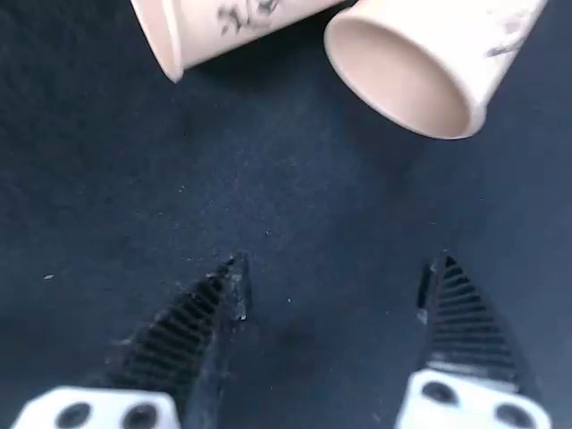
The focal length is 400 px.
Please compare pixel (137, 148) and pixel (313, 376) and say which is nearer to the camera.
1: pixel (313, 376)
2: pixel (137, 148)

2: pixel (137, 148)

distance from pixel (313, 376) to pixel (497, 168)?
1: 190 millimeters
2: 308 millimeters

1: 190 millimeters

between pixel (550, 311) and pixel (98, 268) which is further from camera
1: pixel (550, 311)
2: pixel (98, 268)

1: pixel (550, 311)

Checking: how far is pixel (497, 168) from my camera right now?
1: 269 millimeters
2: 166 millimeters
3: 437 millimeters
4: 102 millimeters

1: 269 millimeters

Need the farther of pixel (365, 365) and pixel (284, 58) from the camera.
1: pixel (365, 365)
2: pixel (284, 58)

1: pixel (365, 365)

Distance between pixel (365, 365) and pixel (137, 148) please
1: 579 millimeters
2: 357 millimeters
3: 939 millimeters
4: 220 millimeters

4: 220 millimeters

